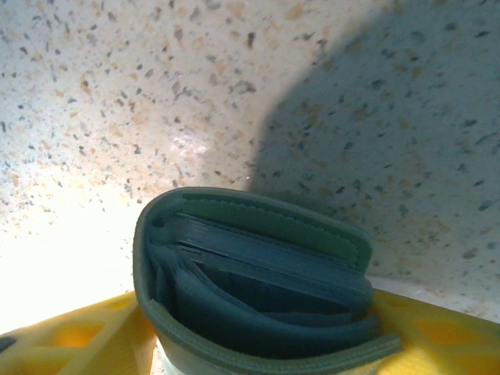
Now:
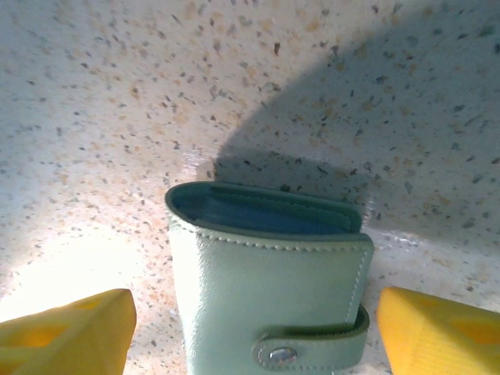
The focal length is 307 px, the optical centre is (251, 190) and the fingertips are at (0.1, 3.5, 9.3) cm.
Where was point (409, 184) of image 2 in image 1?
[404, 208]
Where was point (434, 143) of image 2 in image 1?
[437, 162]
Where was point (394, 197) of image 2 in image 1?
[385, 220]
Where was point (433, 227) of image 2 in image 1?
[428, 255]
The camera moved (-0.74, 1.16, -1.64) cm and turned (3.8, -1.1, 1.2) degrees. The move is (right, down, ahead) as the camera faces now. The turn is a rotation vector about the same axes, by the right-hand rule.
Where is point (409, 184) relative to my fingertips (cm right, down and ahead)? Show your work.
In image 1: (404, 208)
Lens distortion: small
Corrected for the turn = (404, 208) rotated by (-3.8, 1.1, -1.2) degrees = (413, 225)
Parallax in y = 225 − 184 = 41 px
Pixels from centre = 225 − 190 = 35 px
Depth = (focal length × move down − pixels from centre × move ahead) / parallax = (307 × 1.16 − 35 × (-1.64)) / 41 = (356.12 − (-57.4)) / 41 = 413.52 / 41 = 10.1 cm
Right of the camera = (x − centre x) × depth / focal length = (409 − 251) × 10.1 / 307 = 5.2 cm
Down from the camera = (y − centre y) × depth / focal length = (184 − 190) × 10.1 / 307 = -0.2 cm
From the fingertips = (right, down, depth) − fingertips = (5.2, -0.2, 10.1) − (0.1, 3.5, 9.3) = (5.1, -3.7, 0.8) cm
Is that point where the fingertips would close? no
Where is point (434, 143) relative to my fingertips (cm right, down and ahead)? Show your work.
In image 1: (437, 162)
Lens distortion: small
Corrected for the turn = (437, 162) rotated by (-3.8, 1.1, -1.2) degrees = (444, 178)
Parallax in y = 178 − 143 = 35 px
Pixels from centre = 178 − 190 = -12 px
Depth = (focal length × move down − pixels from centre × move ahead) / parallax = (307 × 1.16 − (-12) × (-1.64)) / 35 = (356.12 − 19.68) / 35 = 336.44 / 35 = 9.6 cm
Right of the camera = (x − centre x) × depth / focal length = (434 − 251) × 9.6 / 307 = 5.7 cm
Down from the camera = (y − centre y) × depth / focal length = (143 − 190) × 9.6 / 307 = -1.5 cm
From the fingertips = (right, down, depth) − fingertips = (5.7, -1.5, 9.6) − (0.1, 3.5, 9.3) = (5.6, -5.0, 0.3) cm
Is that point where the fingertips would close? no
